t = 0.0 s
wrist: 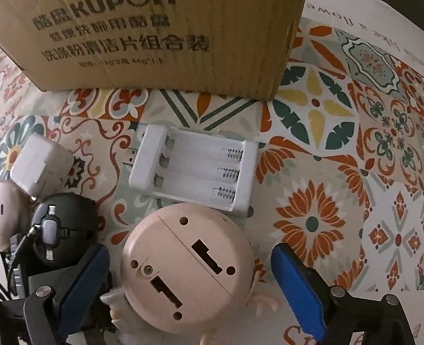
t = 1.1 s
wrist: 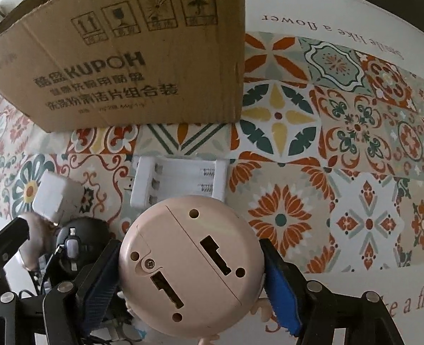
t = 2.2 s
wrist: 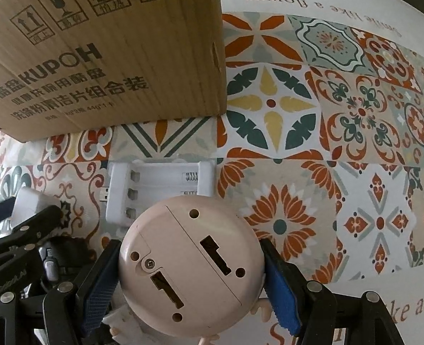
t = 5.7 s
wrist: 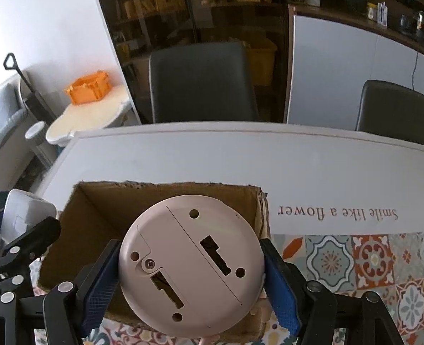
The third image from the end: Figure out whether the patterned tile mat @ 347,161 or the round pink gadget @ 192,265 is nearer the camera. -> The round pink gadget.
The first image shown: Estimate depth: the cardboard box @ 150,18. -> About 95 millimetres.
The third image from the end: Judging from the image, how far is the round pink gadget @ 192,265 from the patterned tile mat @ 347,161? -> About 176 millimetres.
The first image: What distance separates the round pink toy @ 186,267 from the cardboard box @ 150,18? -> About 130 millimetres.
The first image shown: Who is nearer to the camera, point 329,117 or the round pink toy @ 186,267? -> The round pink toy @ 186,267.
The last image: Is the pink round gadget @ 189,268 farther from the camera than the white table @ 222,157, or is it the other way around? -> The white table.
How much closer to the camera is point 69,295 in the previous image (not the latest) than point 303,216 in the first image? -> 79 millimetres.
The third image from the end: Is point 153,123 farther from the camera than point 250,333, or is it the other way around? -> Point 153,123.
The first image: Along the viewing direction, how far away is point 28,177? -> About 117 millimetres.
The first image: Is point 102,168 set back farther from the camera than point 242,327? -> Yes.
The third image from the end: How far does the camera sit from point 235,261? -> About 83 millimetres.
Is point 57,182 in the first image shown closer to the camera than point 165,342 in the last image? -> Yes.
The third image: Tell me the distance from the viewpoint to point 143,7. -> About 69 millimetres.
